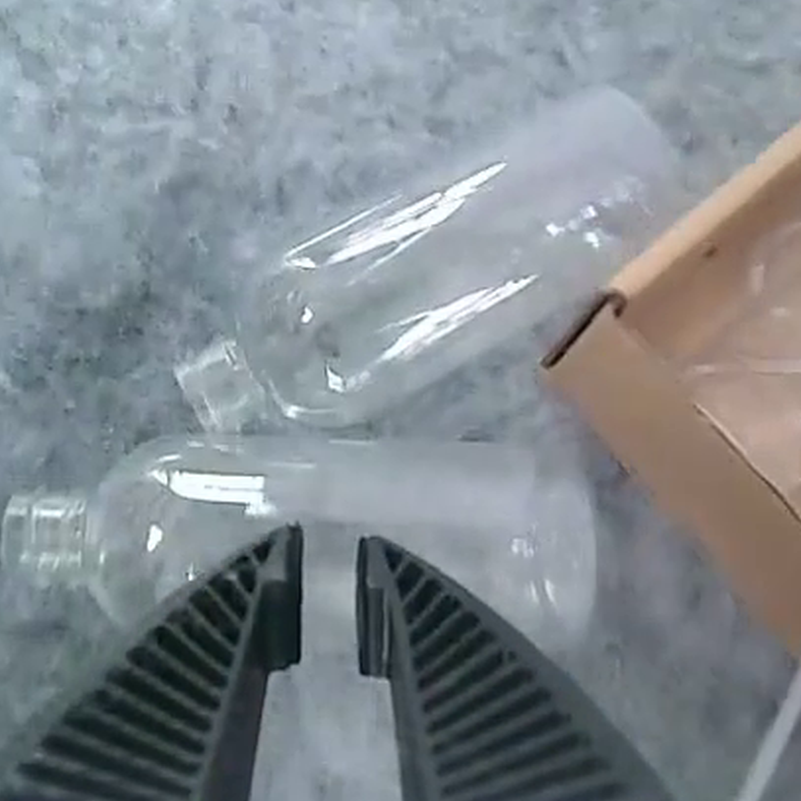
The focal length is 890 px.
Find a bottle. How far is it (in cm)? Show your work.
Location: (437, 272)
Endpoints: (194, 406), (668, 146)
Size in the image = sqrt((668 - 194)**2 + (406 - 146)**2) = 541 px
Physical size ~ 14.8 cm
Distance = focal length * physical size / size in the image = 890 * 14.8 / 541 = 24.3 cm
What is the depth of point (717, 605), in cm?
20.7
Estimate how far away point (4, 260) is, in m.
0.219
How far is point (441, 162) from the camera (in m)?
0.239
